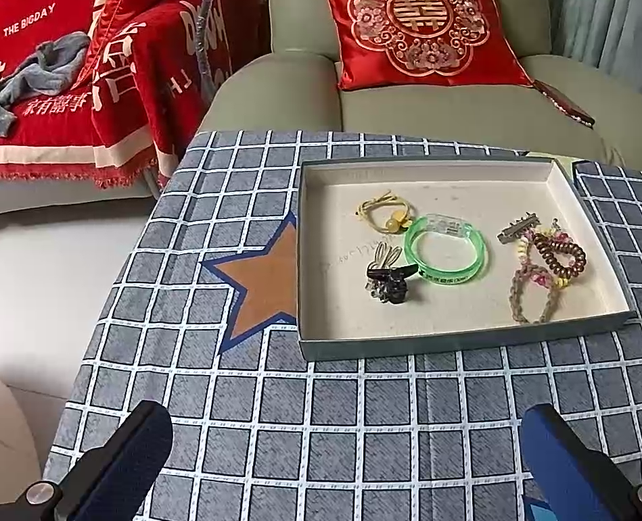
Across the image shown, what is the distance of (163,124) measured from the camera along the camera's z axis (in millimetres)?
839

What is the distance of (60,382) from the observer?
2.989 ft

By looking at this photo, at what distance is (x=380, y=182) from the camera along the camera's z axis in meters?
0.44

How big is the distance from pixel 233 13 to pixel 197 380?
1.18 metres

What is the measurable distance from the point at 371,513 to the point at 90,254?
47.37 inches

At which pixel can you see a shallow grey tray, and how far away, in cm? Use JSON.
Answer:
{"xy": [465, 344], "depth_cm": 30.5}

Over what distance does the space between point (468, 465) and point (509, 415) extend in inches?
2.04

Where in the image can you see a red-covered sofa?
(21,45)

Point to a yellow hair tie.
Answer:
(384, 213)

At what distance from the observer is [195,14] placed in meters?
0.88

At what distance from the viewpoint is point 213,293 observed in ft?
1.22

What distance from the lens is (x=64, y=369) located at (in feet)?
3.07

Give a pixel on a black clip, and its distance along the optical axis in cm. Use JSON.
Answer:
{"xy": [388, 282], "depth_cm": 33.8}

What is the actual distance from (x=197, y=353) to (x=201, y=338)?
1.5cm

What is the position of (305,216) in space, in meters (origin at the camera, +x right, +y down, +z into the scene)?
(-0.015, -0.043, 0.404)

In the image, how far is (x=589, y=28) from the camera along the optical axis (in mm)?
851

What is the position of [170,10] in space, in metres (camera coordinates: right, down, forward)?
(-0.355, -0.583, 0.799)

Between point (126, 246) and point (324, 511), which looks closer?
point (324, 511)

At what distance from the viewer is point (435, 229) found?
0.39 metres

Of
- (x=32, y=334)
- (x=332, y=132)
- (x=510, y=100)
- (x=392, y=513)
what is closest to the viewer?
(x=392, y=513)

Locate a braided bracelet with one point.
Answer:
(532, 296)

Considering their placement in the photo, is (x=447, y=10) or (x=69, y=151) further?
(x=69, y=151)

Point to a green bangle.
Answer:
(446, 251)
